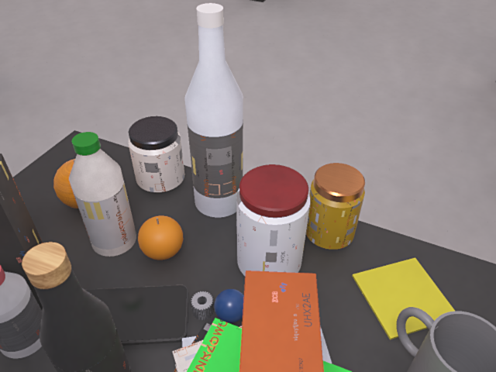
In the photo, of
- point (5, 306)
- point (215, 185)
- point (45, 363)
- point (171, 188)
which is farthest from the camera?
point (171, 188)

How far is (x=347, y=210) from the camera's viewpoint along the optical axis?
22.58 inches

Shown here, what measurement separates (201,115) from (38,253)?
0.284 metres

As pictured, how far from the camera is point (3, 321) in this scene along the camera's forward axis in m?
0.460

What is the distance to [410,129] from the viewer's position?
211.7cm

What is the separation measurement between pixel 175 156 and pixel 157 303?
0.230m

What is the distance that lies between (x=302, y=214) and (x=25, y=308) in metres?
0.318

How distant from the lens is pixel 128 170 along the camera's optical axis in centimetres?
75.5

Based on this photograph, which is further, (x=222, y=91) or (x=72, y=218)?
(x=72, y=218)

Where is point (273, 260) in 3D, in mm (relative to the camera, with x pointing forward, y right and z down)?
(542, 32, 90)

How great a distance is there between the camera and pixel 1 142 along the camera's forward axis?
2.005m

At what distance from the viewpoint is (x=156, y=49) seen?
271.9 centimetres

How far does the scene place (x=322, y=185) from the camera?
1.872 ft

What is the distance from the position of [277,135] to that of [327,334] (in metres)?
1.591

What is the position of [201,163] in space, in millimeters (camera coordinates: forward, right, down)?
(612, -63, -30)

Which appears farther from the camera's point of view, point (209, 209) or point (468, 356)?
point (209, 209)

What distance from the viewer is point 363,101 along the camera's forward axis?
7.529ft
